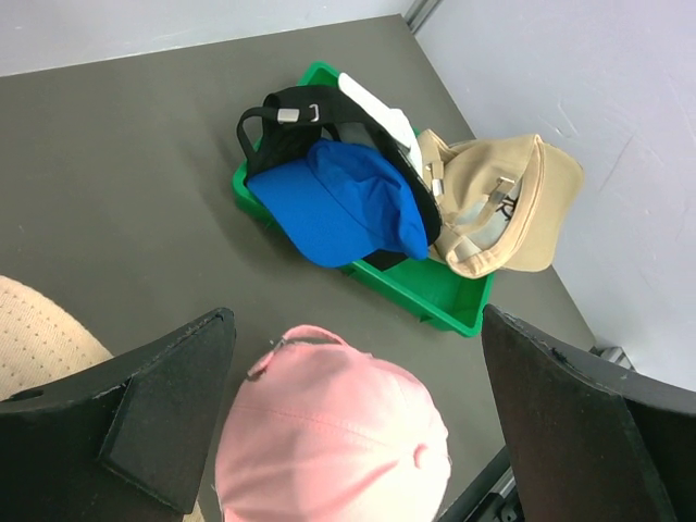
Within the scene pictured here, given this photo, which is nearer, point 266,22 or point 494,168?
point 494,168

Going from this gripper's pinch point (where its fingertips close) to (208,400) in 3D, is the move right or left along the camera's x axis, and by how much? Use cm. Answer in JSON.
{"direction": "left", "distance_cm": 4.4}

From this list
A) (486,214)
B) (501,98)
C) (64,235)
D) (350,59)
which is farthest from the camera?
(501,98)

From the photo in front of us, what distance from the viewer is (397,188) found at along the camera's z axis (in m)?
0.478

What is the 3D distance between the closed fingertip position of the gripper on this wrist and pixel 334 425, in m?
0.180

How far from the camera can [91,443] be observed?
71 millimetres

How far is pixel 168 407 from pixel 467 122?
2.723 ft

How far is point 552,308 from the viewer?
74.1 cm

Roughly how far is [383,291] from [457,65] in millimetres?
489

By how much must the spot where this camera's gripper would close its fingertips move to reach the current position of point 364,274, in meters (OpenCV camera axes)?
(0.013, -0.003, 0.392)

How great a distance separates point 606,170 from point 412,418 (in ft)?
1.861

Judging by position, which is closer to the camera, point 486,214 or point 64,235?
point 64,235

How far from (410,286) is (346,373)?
0.311 m

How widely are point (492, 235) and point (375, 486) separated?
0.427 metres

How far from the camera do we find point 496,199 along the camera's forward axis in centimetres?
59.6

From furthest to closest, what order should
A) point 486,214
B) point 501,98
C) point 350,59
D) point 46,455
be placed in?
point 501,98 → point 350,59 → point 486,214 → point 46,455

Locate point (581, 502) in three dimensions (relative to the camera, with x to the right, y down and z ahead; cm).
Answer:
(4.5, 4.7, 8.2)

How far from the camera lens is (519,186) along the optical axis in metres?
0.626

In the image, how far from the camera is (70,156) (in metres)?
0.469

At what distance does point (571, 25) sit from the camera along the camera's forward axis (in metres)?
0.625

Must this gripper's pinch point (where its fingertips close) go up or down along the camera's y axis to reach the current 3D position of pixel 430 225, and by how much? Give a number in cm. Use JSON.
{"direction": "up", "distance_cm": 6.2}

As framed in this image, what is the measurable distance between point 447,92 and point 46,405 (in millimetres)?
821

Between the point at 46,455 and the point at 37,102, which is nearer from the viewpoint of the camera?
the point at 46,455

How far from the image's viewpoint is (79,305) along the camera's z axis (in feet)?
1.419

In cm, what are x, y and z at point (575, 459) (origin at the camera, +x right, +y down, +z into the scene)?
(4.4, 3.9, 8.4)

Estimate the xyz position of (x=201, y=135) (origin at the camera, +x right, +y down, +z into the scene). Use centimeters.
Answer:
(-19.6, -16.3, 54.5)

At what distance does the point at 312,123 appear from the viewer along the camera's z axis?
442 millimetres
